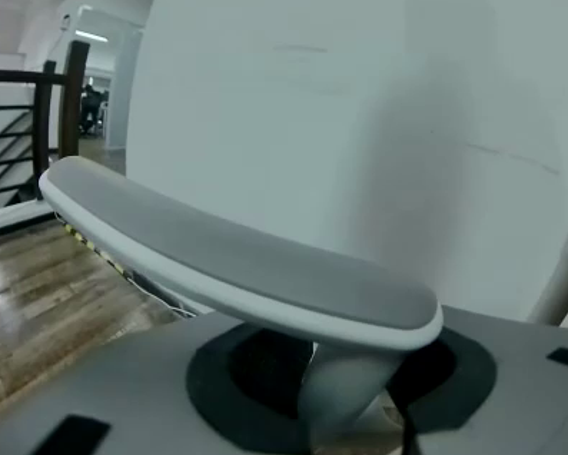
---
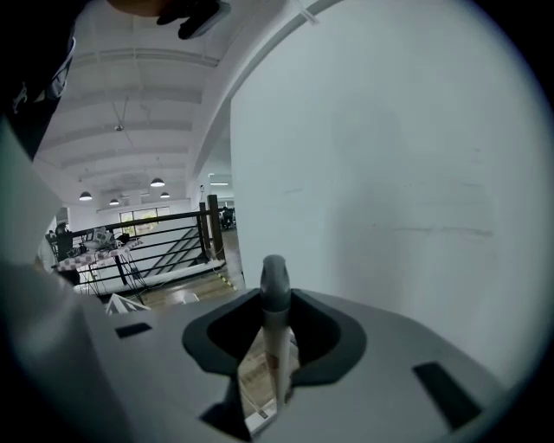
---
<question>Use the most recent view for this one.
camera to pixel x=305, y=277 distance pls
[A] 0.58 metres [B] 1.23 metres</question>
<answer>[A] 0.58 metres</answer>
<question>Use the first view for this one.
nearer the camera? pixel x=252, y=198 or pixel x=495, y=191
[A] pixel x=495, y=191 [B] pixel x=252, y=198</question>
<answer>[A] pixel x=495, y=191</answer>
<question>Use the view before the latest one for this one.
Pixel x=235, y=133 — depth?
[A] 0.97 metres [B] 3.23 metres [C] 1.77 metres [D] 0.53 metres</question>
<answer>[D] 0.53 metres</answer>
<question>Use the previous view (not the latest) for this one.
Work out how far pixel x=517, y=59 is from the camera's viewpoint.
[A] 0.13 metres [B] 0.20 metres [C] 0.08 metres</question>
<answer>[B] 0.20 metres</answer>
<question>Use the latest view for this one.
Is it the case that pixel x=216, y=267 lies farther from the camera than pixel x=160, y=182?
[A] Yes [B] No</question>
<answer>[B] No</answer>
